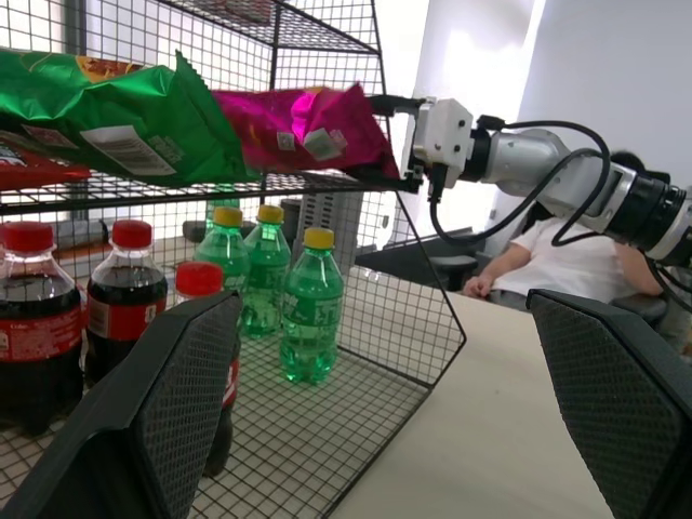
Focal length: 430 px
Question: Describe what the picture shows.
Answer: A robot arm reaches toward a wire rack holding bagged snacks and bottled drinks, with a seated person in the background.

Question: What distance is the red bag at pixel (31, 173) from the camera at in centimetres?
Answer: about 15.7 centimeters

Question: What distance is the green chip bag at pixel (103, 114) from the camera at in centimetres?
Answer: about 16.7 centimeters

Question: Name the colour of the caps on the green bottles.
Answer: The caps on the green bottles are yellow.

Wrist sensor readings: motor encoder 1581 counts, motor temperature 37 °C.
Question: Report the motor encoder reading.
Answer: 1581 counts

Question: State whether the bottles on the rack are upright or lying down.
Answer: Upright

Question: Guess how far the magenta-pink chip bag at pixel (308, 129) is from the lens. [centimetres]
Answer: about 25.9 centimeters

